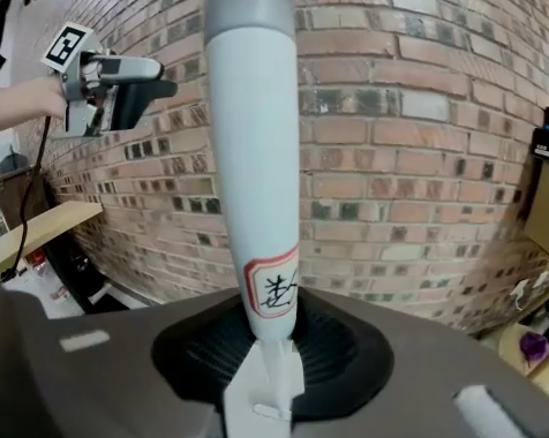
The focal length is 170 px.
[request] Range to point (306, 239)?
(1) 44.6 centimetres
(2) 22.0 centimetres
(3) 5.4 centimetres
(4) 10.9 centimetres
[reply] (1)
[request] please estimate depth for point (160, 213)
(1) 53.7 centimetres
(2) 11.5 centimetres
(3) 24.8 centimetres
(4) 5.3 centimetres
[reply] (1)
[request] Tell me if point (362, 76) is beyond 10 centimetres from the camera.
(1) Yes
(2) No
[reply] (1)
